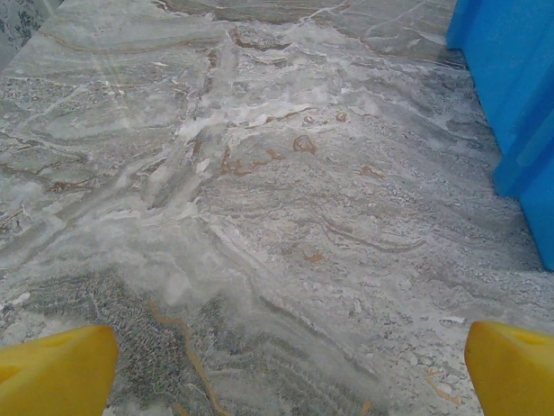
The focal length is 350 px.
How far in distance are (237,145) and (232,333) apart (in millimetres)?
112

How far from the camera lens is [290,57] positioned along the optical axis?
0.873ft

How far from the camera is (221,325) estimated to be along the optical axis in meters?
0.15

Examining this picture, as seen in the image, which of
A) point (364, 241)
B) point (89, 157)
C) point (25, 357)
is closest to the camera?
point (25, 357)

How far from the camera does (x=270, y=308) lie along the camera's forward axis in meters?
0.16

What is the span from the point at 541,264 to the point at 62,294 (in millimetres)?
226

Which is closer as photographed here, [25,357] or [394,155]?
[25,357]

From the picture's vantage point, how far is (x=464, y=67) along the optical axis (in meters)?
0.25

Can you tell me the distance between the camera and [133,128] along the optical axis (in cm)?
22.8

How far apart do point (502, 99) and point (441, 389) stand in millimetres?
159

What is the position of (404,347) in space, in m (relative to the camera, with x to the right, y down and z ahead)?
(0.053, 0.058, 0.144)

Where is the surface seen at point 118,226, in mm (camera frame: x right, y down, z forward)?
(-83, 10, 186)

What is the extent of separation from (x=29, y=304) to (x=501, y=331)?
0.614 feet

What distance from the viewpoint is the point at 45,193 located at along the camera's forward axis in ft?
0.66

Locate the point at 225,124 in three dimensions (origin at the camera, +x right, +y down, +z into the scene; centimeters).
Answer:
(-3.3, -5.3, 22.6)

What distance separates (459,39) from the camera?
0.826 ft

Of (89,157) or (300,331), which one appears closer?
(300,331)

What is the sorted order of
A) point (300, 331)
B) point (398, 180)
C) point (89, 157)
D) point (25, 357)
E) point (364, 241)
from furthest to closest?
point (89, 157) > point (398, 180) > point (364, 241) > point (300, 331) > point (25, 357)

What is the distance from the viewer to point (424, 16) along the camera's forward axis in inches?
11.49

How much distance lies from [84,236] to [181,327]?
0.07 metres

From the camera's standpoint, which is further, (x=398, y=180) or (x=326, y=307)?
(x=398, y=180)

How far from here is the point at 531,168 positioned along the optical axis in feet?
0.53

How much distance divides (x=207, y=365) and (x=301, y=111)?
16.0 cm
